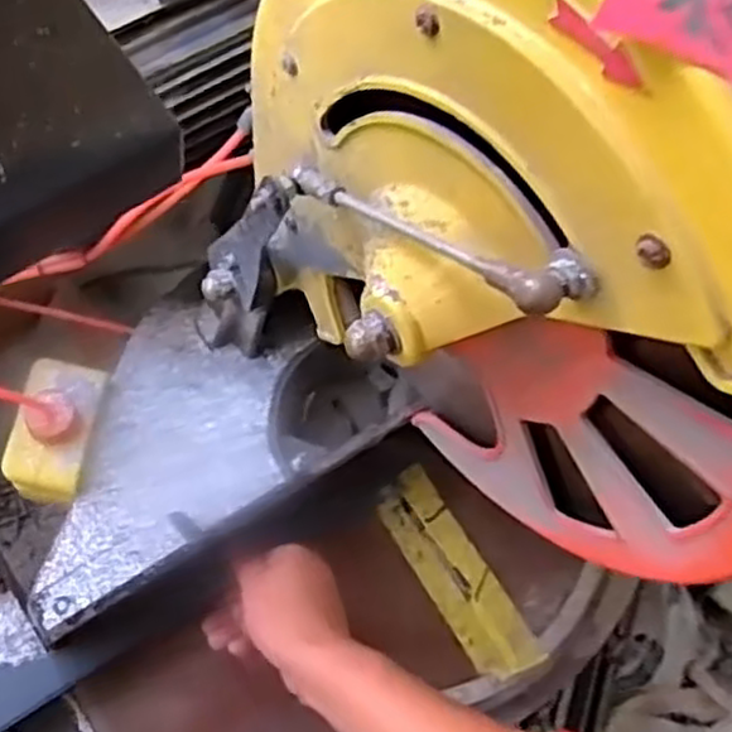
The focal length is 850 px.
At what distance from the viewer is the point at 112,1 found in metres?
0.538

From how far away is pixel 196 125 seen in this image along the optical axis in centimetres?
53.4

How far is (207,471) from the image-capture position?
2.051 feet

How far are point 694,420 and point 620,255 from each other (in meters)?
0.081

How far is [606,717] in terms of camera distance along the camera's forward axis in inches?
54.10

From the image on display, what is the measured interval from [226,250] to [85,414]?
19.8cm

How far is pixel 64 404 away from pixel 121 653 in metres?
0.184

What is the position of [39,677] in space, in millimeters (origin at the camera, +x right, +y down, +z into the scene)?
(-230, 219, 557)

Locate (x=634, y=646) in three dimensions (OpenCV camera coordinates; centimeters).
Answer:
(19.2, 21.3, 70.4)

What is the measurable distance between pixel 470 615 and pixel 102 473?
0.295 m

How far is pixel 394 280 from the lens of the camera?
1.241ft

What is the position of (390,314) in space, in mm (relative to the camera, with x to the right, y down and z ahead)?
(7, -22, 378)

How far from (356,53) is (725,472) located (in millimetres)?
212

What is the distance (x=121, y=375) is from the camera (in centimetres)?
65.6

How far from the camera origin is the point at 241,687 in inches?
23.79

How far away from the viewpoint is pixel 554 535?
0.471m

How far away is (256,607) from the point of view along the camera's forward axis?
54.1cm

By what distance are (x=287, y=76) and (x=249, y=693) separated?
1.399ft
